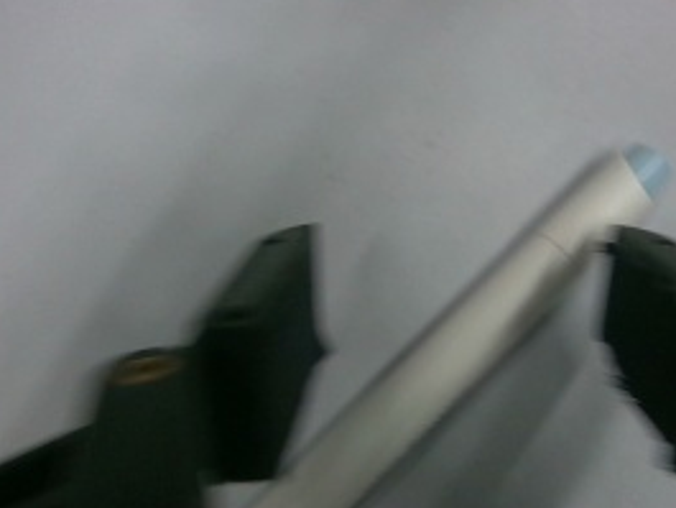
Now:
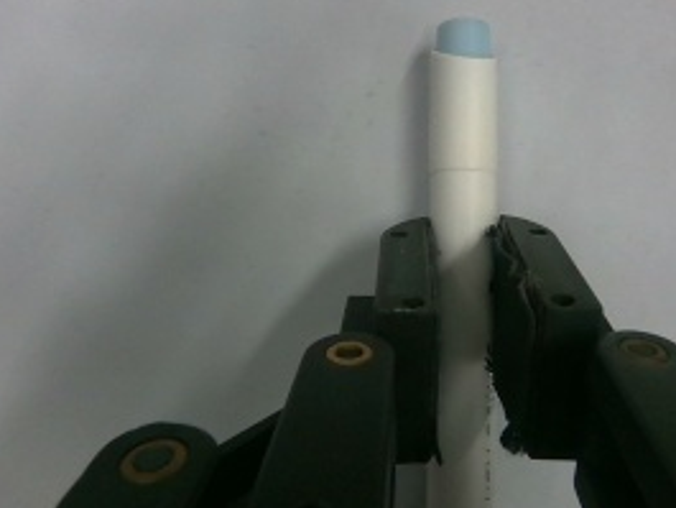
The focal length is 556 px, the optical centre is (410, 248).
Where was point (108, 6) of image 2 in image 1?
[190, 62]
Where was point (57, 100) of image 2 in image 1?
[139, 144]
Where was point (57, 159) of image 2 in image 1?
[136, 197]
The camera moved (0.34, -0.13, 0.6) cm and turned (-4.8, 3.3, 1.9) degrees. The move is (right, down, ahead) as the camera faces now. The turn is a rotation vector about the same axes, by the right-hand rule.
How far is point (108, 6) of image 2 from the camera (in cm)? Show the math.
Match in image 1: (190, 62)
Lens distortion: small
Corrected for the turn = (190, 62) rotated by (4.8, -3.3, -1.9) degrees = (137, 11)
Disparity in x = 137 - 108 = 29 px
Pixels from centre = 137 - 410 = -273 px
Depth = (focal length * move right - pixels from centre * move ahead) / disparity = (556 * 0.34 - (-273) * 0.6) / 29 = (189.04 - (-163.8)) / 29 = 352.84 / 29 = 12.2 cm
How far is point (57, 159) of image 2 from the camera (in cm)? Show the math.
Match in image 1: (136, 197)
Lens distortion: small
Corrected for the turn = (136, 197) rotated by (4.8, -3.3, -1.9) degrees = (89, 157)
Disparity in x = 89 - 57 = 32 px
Pixels from centre = 89 - 410 = -321 px
Depth = (focal length * move right - pixels from centre * move ahead) / disparity = (556 * 0.34 - (-321) * 0.6) / 32 = (189.04 - (-192.6)) / 32 = 381.64 / 32 = 11.9 cm
